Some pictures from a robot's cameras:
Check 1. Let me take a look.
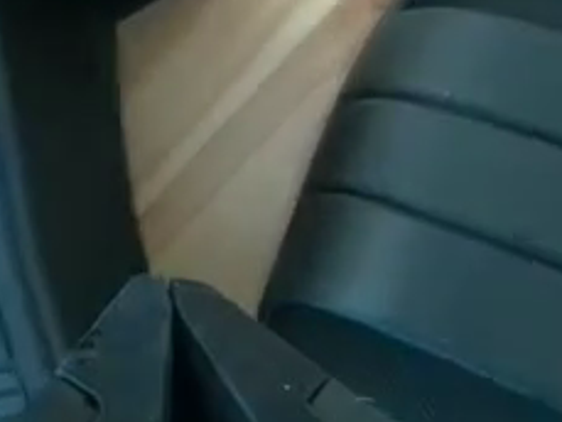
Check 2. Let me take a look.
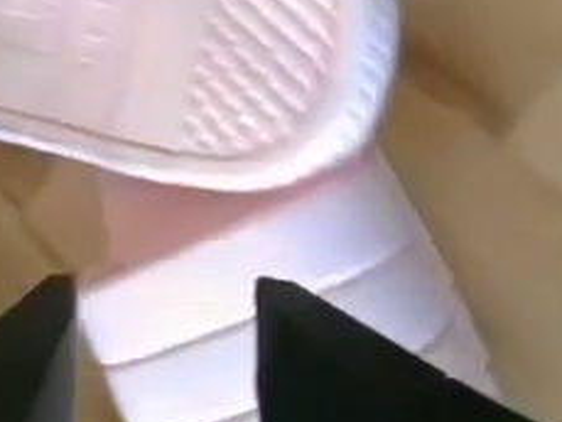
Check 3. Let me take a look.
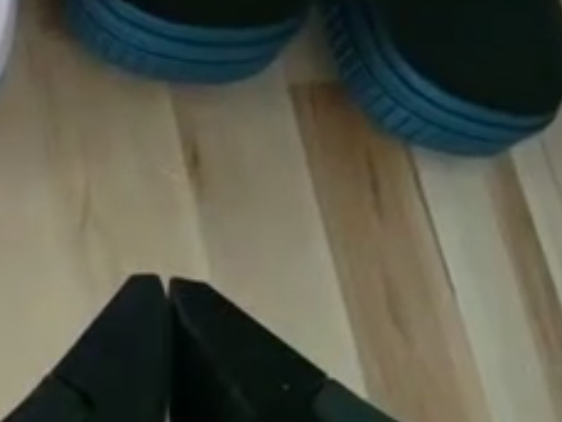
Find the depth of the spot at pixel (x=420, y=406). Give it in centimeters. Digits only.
26.8
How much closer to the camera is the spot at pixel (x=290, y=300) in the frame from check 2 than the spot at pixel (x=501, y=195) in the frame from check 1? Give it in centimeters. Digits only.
7.8
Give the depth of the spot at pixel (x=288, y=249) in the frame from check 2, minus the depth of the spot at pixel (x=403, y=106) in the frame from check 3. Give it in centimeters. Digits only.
-4.7
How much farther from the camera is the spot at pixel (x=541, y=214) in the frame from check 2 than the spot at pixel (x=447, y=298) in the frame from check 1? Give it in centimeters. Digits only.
7.1
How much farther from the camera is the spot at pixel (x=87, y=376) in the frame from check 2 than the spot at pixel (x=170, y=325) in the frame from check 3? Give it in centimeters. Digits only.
20.4
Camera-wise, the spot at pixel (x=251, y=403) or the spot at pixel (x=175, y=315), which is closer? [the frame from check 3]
spot at pixel (x=251, y=403)
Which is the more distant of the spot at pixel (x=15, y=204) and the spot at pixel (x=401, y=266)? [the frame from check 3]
spot at pixel (x=401, y=266)
